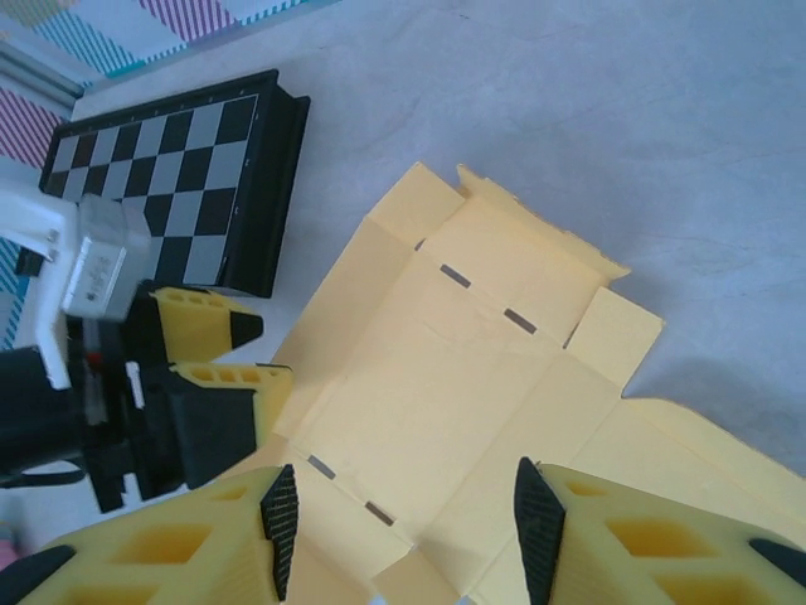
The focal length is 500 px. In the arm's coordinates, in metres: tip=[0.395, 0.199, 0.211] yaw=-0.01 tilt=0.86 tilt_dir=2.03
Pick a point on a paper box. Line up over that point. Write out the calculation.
Paper box: pixel (466, 343)
Going straight down, the gripper lands at: (581, 462)
Offset right in the picture ≈ -0.060 m
Offset up in the picture ≈ 0.070 m
Picture right, in the arm's axes = (cos(yaw), sin(yaw)) = (cos(-0.01), sin(-0.01)) = (1.000, -0.010)
Picture up, in the arm's axes = (-sin(yaw), cos(yaw)) = (0.010, 1.000)
Move = offset right * picture right + offset up * picture up = -0.060 * (1.000, -0.010) + 0.070 * (0.010, 1.000) = (-0.059, 0.071) m
Target = tip + move = (0.395, 0.199) + (-0.059, 0.071) = (0.336, 0.270) m
Length of the move = sqrt((-0.059)^2 + 0.071^2) = 0.092 m
Lined up already (within 0.02 m)? 0.092 >= 0.02, so no
